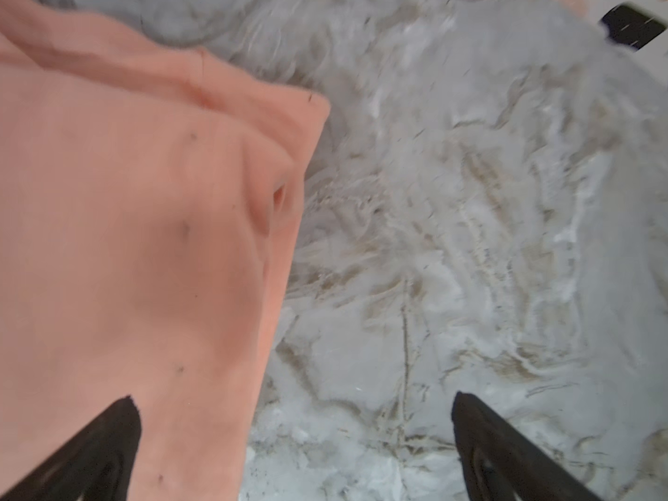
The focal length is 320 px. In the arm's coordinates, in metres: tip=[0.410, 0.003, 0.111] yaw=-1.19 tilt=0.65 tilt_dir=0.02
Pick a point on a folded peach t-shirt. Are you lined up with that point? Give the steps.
Folded peach t-shirt: pixel (48, 234)
Spot straight below the gripper: (249, 349)
Offset right in the picture ≈ -0.084 m
Offset up in the picture ≈ 0.055 m
Picture right, in the arm's axes = (cos(yaw), sin(yaw)) = (cos(-1.19), sin(-1.19)) = (0.372, -0.928)
Picture up, in the arm's axes = (-sin(yaw), cos(yaw)) = (0.928, 0.372)
Move = offset right * picture right + offset up * picture up = -0.084 * (0.372, -0.928) + 0.055 * (0.928, 0.372) = (0.020, 0.098) m
Target = tip + move = (0.410, 0.003) + (0.020, 0.098) = (0.430, 0.101) m
Distance to move = sqrt(0.020^2 + 0.098^2) = 0.100 m
Lined up (within 0.02 m)? 0.100 >= 0.02, so no
